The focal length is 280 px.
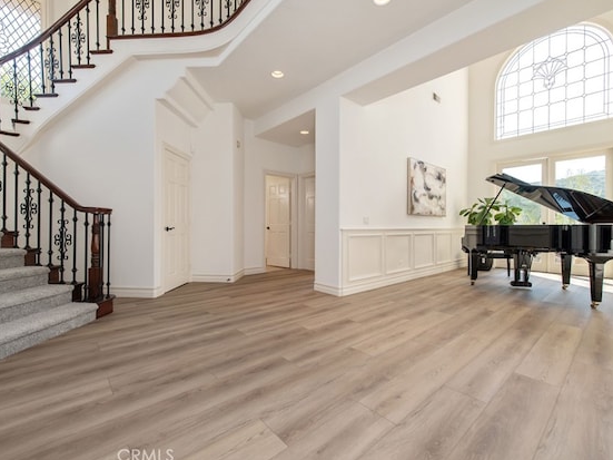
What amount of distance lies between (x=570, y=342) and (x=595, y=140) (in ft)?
15.5

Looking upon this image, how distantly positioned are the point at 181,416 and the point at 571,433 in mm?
1762

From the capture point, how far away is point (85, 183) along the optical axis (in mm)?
3477

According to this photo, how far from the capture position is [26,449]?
1100 mm

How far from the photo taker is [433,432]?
1255mm

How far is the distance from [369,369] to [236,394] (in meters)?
0.84

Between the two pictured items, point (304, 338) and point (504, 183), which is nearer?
point (304, 338)

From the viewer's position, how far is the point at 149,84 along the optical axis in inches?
140

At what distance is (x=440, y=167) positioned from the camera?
5.57 m

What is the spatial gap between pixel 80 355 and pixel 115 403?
0.79 meters

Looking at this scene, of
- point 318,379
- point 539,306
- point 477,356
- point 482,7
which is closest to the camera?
point 318,379

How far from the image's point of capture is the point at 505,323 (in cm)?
269

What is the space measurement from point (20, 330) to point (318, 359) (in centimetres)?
218

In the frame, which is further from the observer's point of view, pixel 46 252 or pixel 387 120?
pixel 387 120

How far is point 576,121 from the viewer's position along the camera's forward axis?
17.3 feet

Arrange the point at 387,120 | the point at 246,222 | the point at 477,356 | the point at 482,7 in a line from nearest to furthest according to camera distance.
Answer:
the point at 477,356 → the point at 482,7 → the point at 387,120 → the point at 246,222

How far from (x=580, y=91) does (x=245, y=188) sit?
21.2ft

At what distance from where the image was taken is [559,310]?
313 cm

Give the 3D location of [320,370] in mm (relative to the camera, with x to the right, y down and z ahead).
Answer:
(87, 889, 1776)

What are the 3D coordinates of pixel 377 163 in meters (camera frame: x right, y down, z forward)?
(1.08, -1.02, 4.28)

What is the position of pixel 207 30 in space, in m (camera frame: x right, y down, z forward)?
(-1.19, -2.38, 3.28)

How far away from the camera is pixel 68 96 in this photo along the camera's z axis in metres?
3.37

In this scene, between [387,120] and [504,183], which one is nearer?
[504,183]
